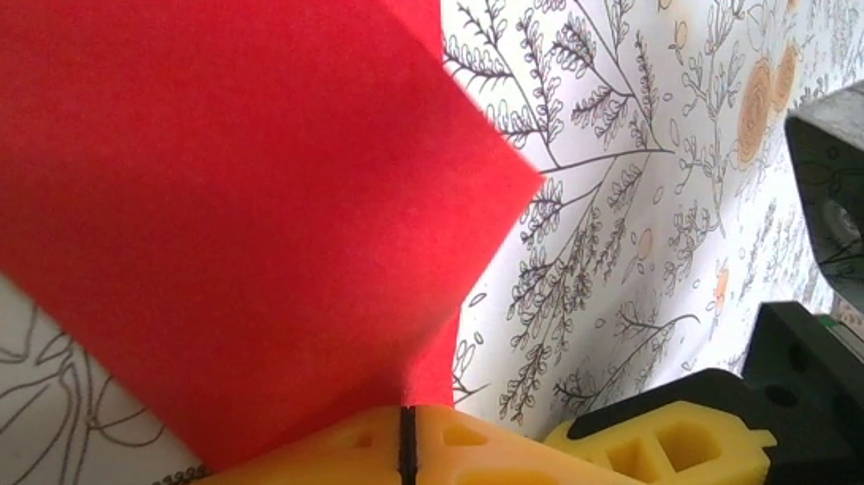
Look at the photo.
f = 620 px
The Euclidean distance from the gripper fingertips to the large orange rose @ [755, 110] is 19.7 cm.
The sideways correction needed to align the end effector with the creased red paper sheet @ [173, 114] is 2.4 cm to the left.
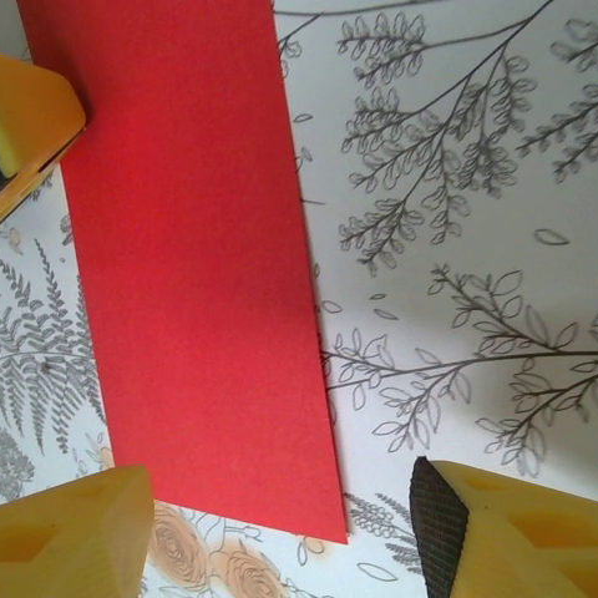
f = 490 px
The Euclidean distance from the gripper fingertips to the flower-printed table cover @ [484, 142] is 7.5 cm.
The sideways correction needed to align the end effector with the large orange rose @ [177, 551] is 4.1 cm to the left.
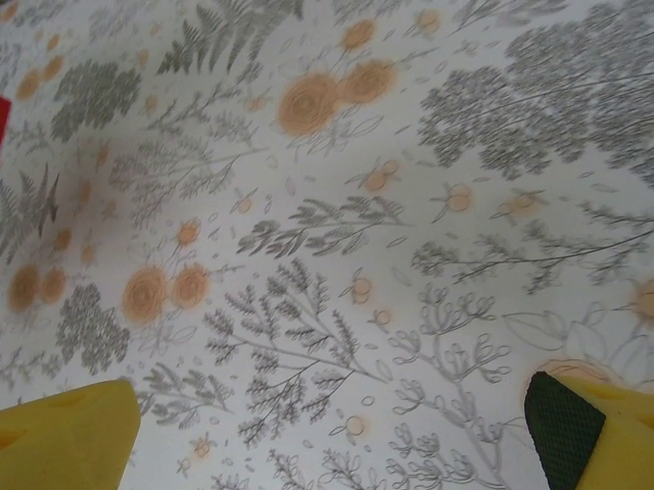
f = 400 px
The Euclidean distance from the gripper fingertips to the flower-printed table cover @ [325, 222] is 14.8 cm.
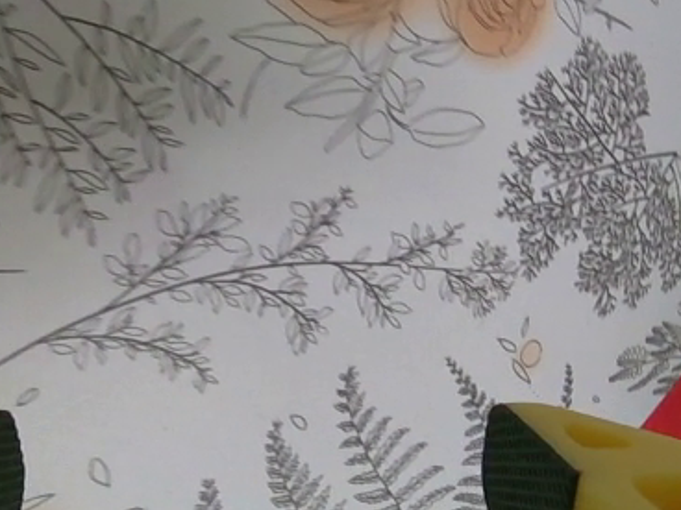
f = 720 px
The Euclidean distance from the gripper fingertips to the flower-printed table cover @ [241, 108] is 6.1 cm.
